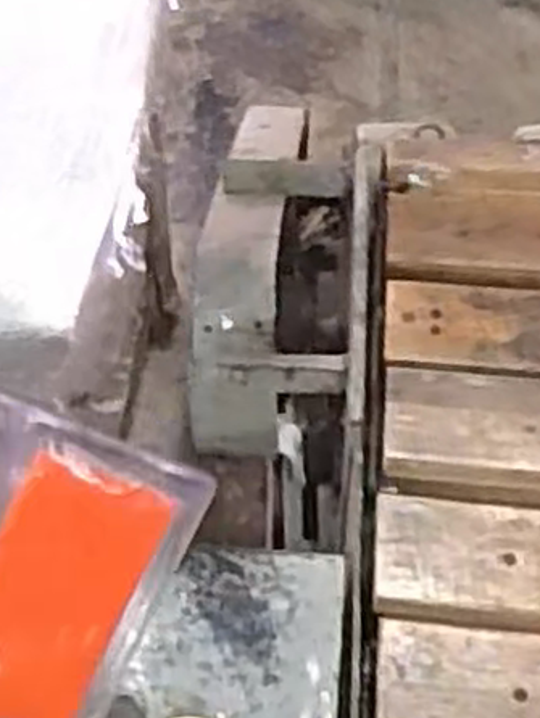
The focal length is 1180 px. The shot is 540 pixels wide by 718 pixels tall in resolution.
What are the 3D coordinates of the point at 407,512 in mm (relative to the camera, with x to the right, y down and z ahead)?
(106, 118, 948)

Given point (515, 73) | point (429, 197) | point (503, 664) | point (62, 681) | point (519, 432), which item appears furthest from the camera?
point (515, 73)

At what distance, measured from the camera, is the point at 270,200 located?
4.236 ft

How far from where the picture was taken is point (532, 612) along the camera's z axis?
0.902 meters

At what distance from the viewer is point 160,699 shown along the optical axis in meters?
0.923

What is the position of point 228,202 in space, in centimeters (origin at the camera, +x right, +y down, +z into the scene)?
(-4.6, -17.3, 128.4)

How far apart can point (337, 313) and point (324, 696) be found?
420mm

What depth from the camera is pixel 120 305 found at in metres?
1.020

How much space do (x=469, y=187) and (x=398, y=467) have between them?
1.051 ft

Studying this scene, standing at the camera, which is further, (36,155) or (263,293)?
(263,293)

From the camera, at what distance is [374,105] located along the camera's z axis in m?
2.142

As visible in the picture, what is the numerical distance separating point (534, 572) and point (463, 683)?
4.02 inches

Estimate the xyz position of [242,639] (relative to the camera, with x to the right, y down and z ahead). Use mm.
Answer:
(-22, 215, 944)

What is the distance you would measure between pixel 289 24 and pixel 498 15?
0.386 m

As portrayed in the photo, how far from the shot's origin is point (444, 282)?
1.064 meters

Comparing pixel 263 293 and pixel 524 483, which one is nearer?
pixel 524 483

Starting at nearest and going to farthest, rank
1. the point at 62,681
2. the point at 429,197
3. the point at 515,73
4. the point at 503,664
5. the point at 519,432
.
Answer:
the point at 62,681 → the point at 503,664 → the point at 519,432 → the point at 429,197 → the point at 515,73

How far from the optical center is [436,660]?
0.885 metres

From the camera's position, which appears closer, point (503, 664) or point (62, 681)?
point (62, 681)

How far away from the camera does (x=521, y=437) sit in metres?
0.971

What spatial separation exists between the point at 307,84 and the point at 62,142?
3.850 ft

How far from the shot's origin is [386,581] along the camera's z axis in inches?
36.19

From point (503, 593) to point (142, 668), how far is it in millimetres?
279
